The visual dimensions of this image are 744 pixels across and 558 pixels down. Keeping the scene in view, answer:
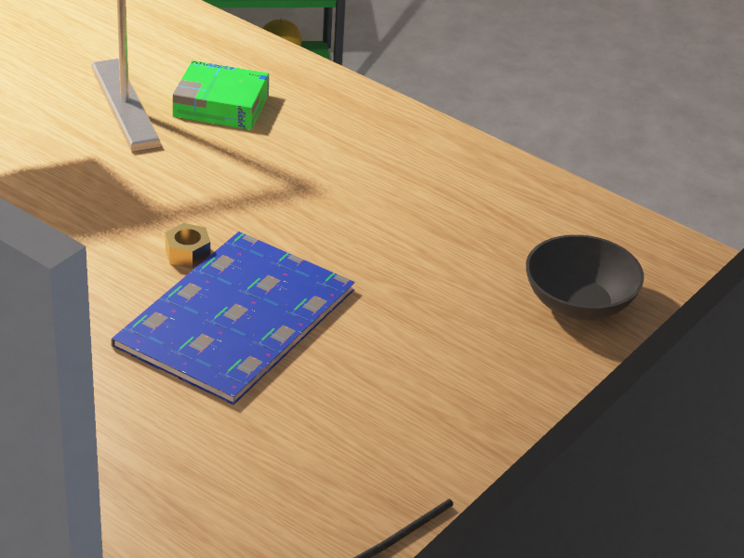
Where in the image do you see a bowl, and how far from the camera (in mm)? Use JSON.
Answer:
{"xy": [583, 276], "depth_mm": 1697}

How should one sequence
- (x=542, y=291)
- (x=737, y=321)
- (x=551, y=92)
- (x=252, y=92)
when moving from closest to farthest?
(x=737, y=321) < (x=542, y=291) < (x=252, y=92) < (x=551, y=92)

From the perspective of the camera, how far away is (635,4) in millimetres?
3846

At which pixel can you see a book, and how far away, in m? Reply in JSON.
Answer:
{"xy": [233, 316], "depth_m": 1.617}

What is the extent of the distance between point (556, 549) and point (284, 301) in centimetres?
38.4

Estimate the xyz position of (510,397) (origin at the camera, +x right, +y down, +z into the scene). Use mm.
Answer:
(119, 102, 1568)

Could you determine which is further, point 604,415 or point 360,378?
point 360,378

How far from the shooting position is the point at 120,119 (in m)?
1.849

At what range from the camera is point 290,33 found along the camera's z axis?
3.520 meters

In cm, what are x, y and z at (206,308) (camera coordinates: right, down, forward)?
(-14.7, 2.6, 162.4)

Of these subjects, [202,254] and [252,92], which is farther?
[252,92]

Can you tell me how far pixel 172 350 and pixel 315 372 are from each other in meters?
0.125

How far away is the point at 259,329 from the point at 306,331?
0.139ft

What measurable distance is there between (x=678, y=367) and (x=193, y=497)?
0.398 metres

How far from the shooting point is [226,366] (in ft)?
5.132

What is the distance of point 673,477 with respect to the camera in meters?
1.551

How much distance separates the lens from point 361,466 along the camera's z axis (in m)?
1.492

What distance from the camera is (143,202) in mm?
1760

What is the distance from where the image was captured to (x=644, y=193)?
330.7 centimetres
